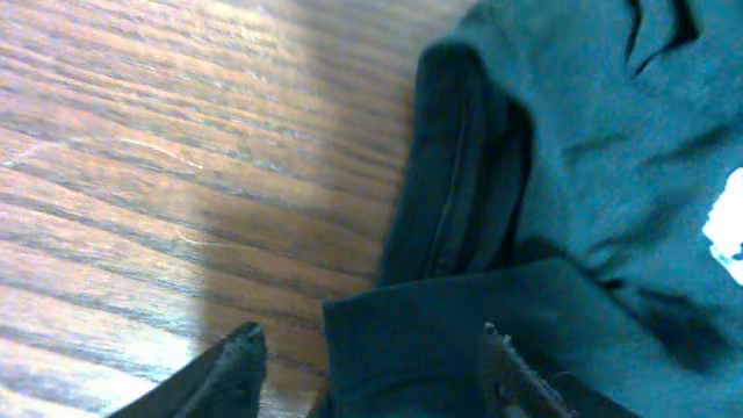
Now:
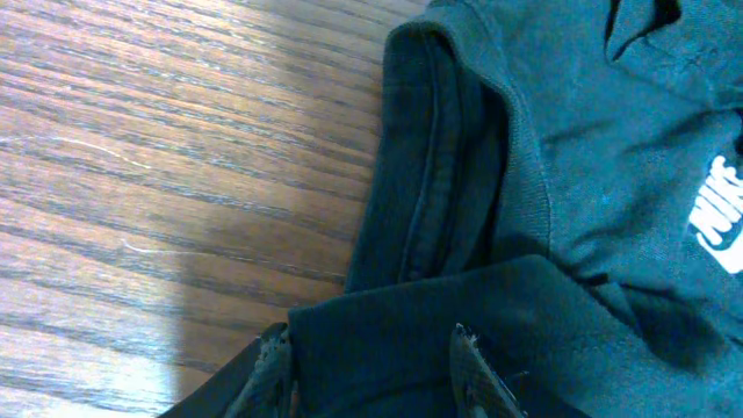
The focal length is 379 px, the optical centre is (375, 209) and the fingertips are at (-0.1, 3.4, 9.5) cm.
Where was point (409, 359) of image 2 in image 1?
[435, 351]
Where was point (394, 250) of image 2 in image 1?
[422, 248]
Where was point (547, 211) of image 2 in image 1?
[566, 217]
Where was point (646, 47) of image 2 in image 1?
[666, 63]
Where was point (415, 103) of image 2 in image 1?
[444, 114]
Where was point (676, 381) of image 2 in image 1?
[690, 382]
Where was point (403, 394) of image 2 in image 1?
[428, 383]
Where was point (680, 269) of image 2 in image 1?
[695, 279]
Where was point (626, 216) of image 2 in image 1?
[642, 225]
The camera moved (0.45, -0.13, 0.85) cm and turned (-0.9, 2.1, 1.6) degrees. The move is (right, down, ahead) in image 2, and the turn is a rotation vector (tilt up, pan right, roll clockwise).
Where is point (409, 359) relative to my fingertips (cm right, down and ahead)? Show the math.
In image 1: (435, 351)
Lens distortion: small
Without the rotation = (435, 351) rotated by (0.9, -2.1, -1.6) degrees = (424, 342)
Shift in y = 342 - 359 = -17 px
Pixels from centre = 342 - 209 = 133 px
Depth = (focal length * move down - pixels from centre * move ahead) / shift = (379 * (-0.13) - 133 * 0.85) / (-17) = (-49.27 - 113.05) / (-17) = -162.32 / (-17) = 9.5 cm
Right of the camera = (x - centre x) * depth / focal length = (409 - 375) * 9.5 / 379 = 0.9 cm
Down from the camera = (y - centre y) * depth / focal length = (359 - 209) * 9.5 / 379 = 3.8 cm
From the fingertips = (right, down, depth) - fingertips = (0.9, 3.8, 9.5) - (-0.1, 3.4, 9.5) = (1.0, 0.4, 0.0) cm
Would closing now pinch that exact spot? yes
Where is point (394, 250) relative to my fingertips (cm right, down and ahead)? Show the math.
In image 1: (422, 248)
Lens distortion: small
Without the rotation = (422, 248) rotated by (0.9, -2.1, -1.6) degrees = (409, 241)
Shift in x = 409 - 394 = 15 px
Pixels from centre = 409 - 375 = 34 px
Depth = (focal length * move right - pixels from centre * move ahead) / shift = (379 * 0.45 - 34 * 0.85) / 15 = (170.55 - 28.9) / 15 = 141.65 / 15 = 9.4 cm
Right of the camera = (x - centre x) * depth / focal length = (394 - 375) * 9.4 / 379 = 0.5 cm
Down from the camera = (y - centre y) * depth / focal length = (250 - 209) * 9.4 / 379 = 1.0 cm
From the fingertips = (right, down, depth) - fingertips = (0.5, 1.0, 9.4) - (-0.1, 3.4, 9.5) = (0.6, -2.4, -0.1) cm
Would closing now pinch that exact spot? no
